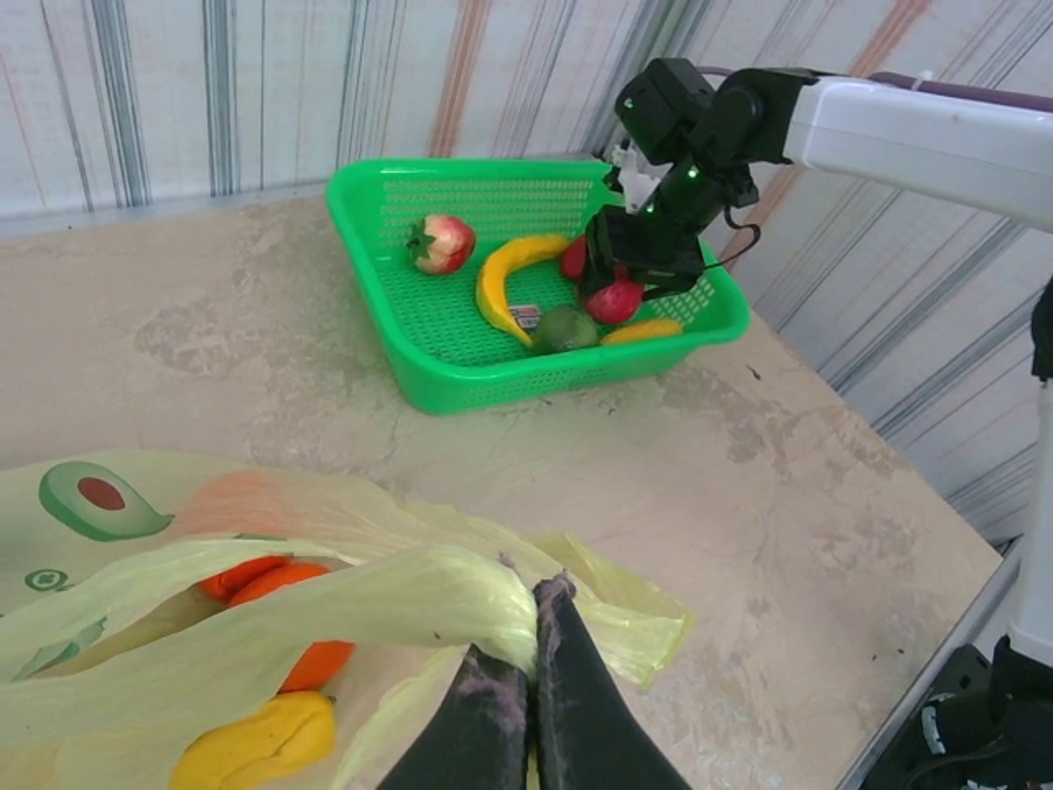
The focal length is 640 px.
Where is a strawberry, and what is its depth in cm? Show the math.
Location: (441, 244)
Opposite edges: (417, 267), (462, 222)
Apparent size = √((462 - 417)² + (267 - 222)²) = 64 px
Real size ≈ 6.2 cm
Depth = focal length · real size / apparent size = 640 · 6.2 / 64 = 62.0 cm
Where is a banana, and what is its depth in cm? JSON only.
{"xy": [502, 280], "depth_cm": 64.4}
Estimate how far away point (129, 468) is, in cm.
35.7
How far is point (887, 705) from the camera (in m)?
0.515
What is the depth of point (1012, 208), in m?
0.369
